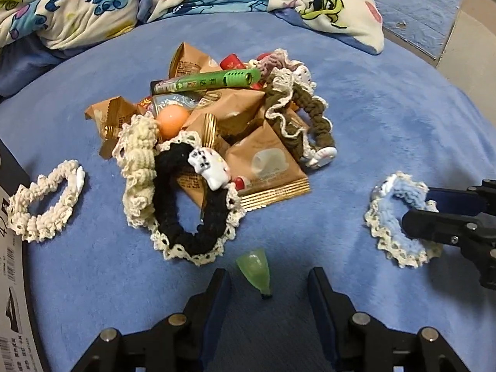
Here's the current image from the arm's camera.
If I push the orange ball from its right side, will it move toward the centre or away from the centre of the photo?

away from the centre

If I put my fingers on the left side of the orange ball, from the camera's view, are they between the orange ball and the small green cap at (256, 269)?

no

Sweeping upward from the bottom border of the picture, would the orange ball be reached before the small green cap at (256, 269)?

no

